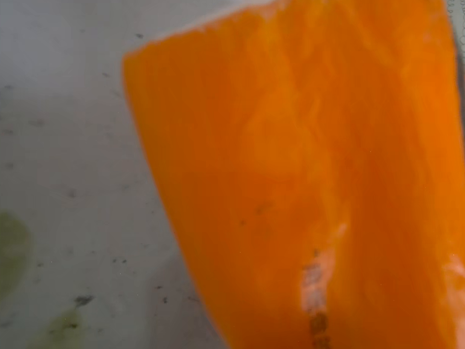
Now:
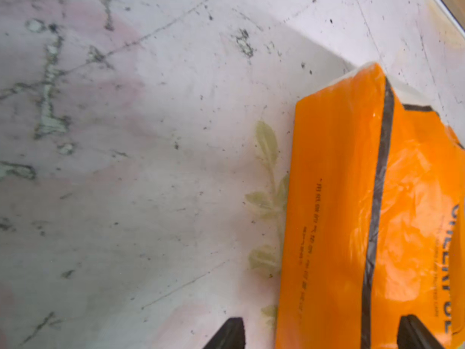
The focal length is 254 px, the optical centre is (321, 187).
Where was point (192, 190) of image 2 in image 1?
out of view
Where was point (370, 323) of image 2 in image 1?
moved
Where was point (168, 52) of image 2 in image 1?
out of view
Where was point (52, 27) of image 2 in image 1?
out of view
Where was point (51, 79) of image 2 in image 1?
out of view
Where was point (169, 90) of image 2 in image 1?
out of view
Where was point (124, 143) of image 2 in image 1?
out of view
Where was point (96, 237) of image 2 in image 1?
out of view
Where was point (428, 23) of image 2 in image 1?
out of view
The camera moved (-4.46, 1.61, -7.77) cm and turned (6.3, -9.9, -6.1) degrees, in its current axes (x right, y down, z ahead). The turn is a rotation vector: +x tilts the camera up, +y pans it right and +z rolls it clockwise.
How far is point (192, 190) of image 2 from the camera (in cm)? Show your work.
In image 1: out of view, so can't triangulate
Depth by eye ≈ 12.4 cm
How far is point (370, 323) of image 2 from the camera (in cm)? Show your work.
In image 1: it moved, so can't triangulate
Depth by eye ≈ 10.7 cm
